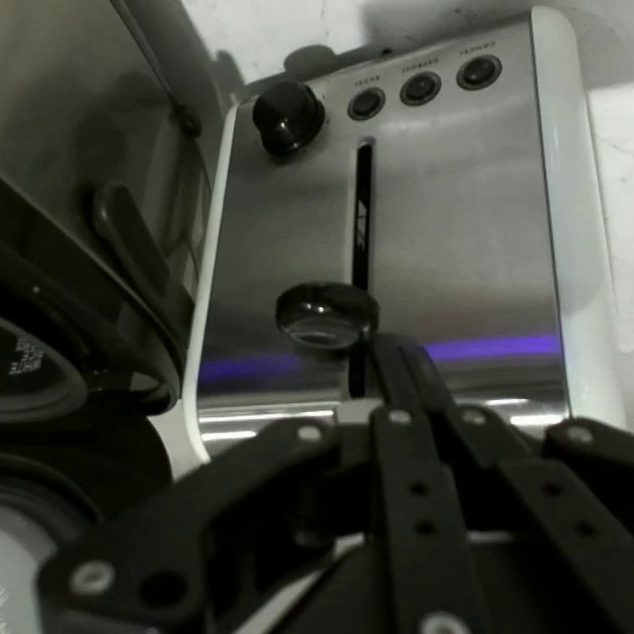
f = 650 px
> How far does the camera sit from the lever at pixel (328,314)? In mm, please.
196
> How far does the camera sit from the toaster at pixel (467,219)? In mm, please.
221
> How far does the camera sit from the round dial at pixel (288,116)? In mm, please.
264
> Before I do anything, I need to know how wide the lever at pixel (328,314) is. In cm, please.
3.2
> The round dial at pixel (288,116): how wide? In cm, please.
2.7
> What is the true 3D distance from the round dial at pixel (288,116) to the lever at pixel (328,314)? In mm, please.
107
